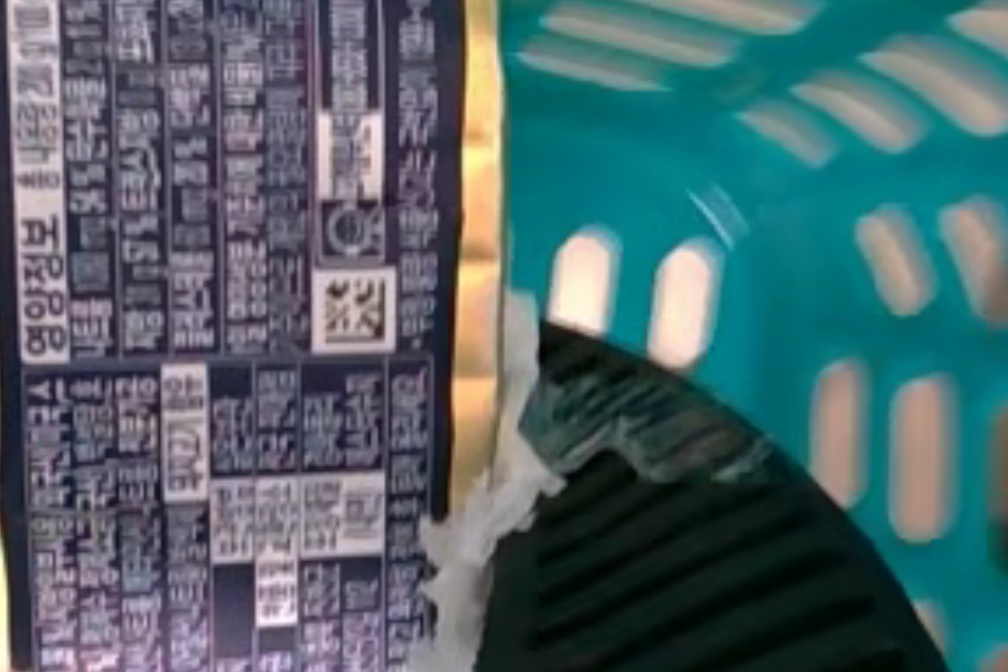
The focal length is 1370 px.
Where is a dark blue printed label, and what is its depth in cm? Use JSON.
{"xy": [218, 75], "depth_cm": 10.3}
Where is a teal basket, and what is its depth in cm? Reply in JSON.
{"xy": [1002, 299], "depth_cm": 17.9}
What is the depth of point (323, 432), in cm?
10.8
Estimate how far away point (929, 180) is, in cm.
18.4
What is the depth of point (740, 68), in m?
0.188
